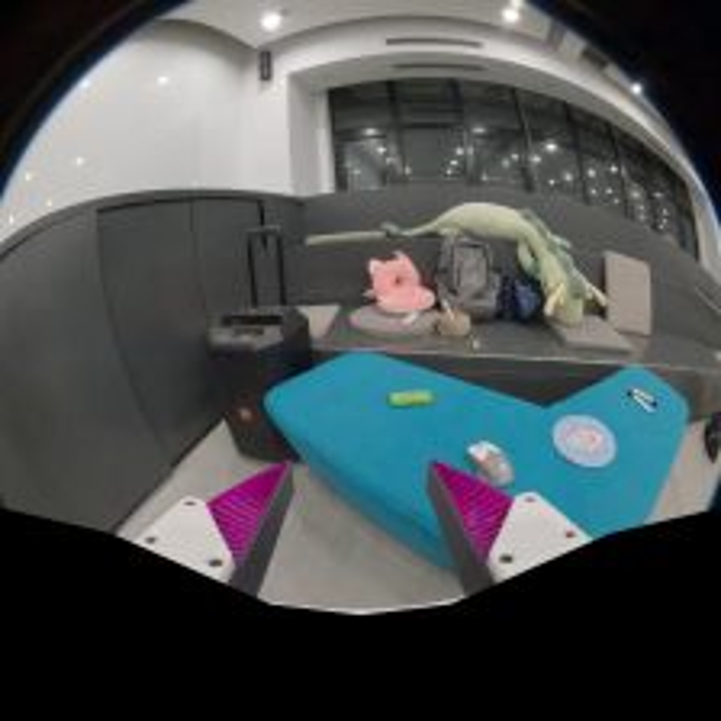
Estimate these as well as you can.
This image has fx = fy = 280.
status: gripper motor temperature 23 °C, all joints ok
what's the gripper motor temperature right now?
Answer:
the gripper motor is at 23 °c.
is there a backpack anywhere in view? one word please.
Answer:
yes
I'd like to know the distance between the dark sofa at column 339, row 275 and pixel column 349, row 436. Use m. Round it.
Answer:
1.2 m.
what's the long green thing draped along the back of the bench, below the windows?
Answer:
a plush dragon
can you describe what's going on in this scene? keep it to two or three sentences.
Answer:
it's an indoor lounge area with a blue padded surface in front that has a few small items on it, and two gripper fingers reaching in from the bottom. behind it is a dark bench with cushions, a backpack and some plush things, with big dark windows above.
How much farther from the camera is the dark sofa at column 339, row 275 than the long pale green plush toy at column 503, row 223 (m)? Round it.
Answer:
0.4 m.
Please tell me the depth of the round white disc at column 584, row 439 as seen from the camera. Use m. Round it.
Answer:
0.5 m.
